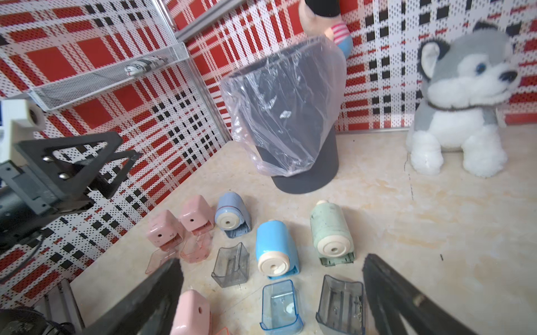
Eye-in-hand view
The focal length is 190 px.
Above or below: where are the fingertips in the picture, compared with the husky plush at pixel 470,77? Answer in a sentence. In the picture, the fingertips are below the husky plush at pixel 470,77.
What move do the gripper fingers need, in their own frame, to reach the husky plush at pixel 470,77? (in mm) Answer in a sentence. Relative to the gripper's fingertips, the husky plush at pixel 470,77 is positioned 306 mm to the right, 71 mm up and 254 mm forward.
